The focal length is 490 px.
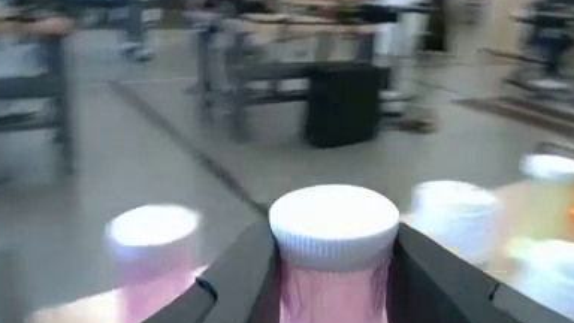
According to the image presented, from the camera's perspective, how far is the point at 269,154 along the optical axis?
3070mm

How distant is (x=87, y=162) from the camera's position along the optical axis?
278.3cm

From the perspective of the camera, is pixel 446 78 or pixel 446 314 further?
pixel 446 78

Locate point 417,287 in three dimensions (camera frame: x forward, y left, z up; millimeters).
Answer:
(80, -22, -21)

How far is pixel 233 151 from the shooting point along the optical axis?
121.52 inches

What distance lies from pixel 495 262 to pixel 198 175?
251.7 cm

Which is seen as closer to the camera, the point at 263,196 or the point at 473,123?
the point at 263,196

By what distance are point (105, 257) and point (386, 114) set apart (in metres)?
2.564

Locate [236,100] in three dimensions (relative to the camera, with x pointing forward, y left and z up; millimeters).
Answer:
(3258, 335, 406)

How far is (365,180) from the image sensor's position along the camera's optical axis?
108.95 inches

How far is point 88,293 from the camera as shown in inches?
67.83

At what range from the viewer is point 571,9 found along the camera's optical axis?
4.547 metres

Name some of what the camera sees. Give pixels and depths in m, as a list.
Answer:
- white cap (335,223): 0.095 m

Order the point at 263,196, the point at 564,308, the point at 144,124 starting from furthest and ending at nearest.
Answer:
the point at 144,124 > the point at 263,196 > the point at 564,308

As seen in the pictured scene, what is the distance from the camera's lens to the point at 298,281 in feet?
0.315

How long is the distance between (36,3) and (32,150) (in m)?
0.876

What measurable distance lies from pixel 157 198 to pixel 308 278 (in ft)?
7.976

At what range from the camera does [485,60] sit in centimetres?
511.0
